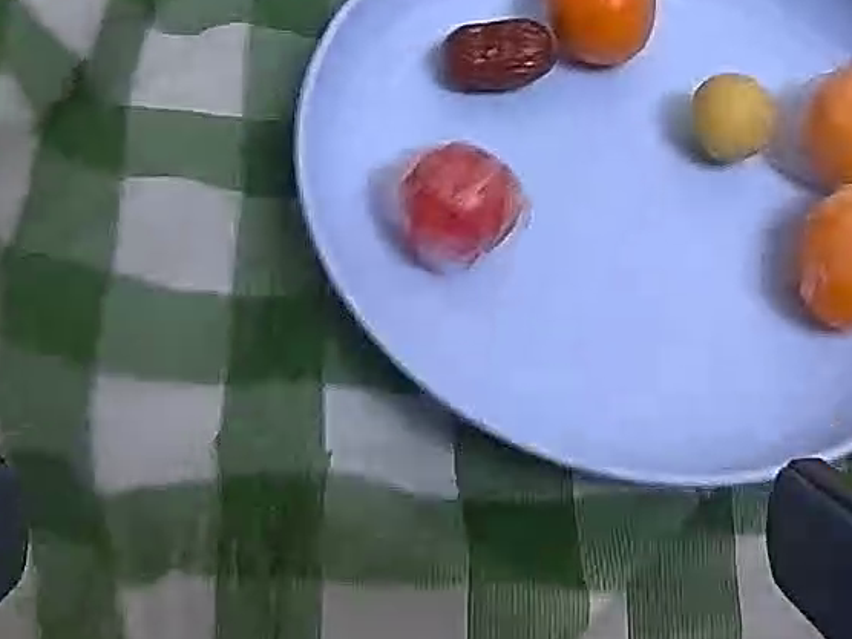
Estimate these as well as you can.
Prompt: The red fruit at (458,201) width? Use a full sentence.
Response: The estimated width of the red fruit at (458,201) is 1.3 in.

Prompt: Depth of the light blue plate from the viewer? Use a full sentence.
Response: The camera sees the light blue plate at a depth of 11.6 in.

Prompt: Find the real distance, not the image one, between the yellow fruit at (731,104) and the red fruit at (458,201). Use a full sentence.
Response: The estimated distance from the red fruit at (458,201) to the yellow fruit at (731,104) is 3.5 in.

